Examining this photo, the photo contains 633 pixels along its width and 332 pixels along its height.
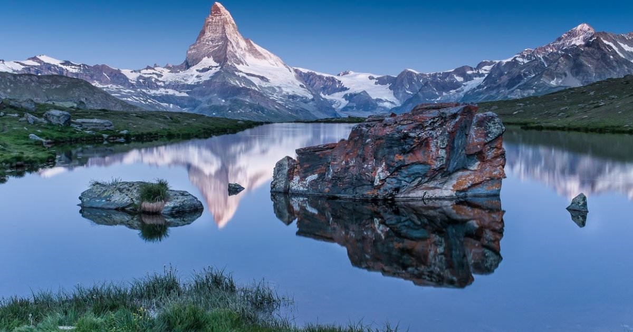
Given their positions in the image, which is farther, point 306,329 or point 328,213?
point 328,213

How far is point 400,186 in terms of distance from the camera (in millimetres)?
35125

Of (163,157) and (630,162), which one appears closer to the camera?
(630,162)

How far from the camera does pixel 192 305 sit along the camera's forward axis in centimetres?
1335

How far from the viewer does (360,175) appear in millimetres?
36031

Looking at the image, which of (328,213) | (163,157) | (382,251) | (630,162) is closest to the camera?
(382,251)

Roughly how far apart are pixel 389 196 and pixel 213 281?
63.3 feet

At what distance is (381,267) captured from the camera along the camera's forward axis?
20234mm

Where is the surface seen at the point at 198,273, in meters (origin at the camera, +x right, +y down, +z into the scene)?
(-4.82, 4.39, 19.64)

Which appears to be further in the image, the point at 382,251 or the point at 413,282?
the point at 382,251

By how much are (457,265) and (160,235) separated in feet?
50.7

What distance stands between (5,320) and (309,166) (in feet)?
90.2

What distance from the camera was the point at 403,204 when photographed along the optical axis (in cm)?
3331

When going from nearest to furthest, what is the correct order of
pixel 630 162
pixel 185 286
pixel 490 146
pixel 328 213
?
pixel 185 286 < pixel 328 213 < pixel 490 146 < pixel 630 162

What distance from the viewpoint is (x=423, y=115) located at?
3712 cm

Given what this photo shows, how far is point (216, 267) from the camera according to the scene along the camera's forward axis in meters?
20.6

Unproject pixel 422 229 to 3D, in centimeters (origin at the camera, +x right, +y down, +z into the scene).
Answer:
(575, 345, 2622)

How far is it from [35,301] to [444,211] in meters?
23.1

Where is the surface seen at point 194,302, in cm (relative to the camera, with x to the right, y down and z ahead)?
(-401, 448, 1585)

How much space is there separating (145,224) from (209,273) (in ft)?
37.5

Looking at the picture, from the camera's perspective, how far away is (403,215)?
29.9 m

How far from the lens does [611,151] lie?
219 ft

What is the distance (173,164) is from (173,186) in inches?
710
